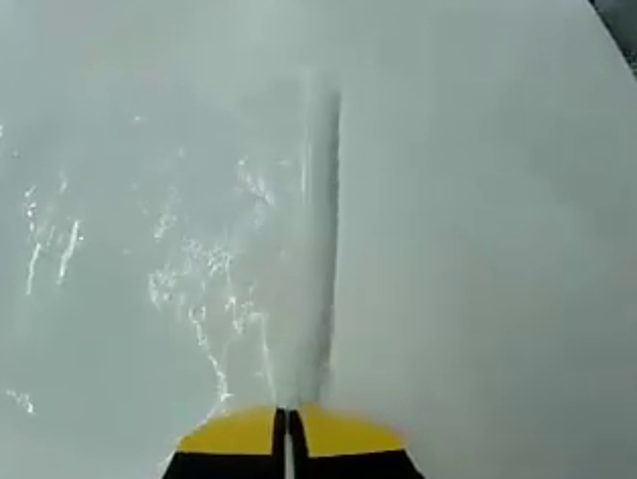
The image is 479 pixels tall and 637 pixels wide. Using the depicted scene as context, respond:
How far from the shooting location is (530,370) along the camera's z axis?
0.141m

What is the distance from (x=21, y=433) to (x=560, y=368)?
0.730 ft

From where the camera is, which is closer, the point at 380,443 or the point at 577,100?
the point at 380,443

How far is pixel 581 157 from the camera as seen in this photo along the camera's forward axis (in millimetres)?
178

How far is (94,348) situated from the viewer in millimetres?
158

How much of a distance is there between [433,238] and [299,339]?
6.5cm

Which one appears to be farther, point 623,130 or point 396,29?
point 396,29

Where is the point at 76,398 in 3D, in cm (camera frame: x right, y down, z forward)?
(-9.8, 6.8, 14.8)

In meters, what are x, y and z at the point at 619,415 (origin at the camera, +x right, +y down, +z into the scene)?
(0.118, 0.070, 0.127)

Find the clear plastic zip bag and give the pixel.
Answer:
(128, 238)

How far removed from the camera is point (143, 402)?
0.483ft

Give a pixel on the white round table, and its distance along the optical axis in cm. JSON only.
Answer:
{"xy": [493, 23], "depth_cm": 22.4}

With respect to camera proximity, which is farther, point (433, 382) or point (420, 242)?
point (420, 242)

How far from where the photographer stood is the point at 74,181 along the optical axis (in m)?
0.198

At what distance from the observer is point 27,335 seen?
0.530ft

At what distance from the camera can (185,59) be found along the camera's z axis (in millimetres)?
230

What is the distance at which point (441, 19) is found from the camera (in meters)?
0.228

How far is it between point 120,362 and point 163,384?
0.070ft

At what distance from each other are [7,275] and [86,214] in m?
0.056
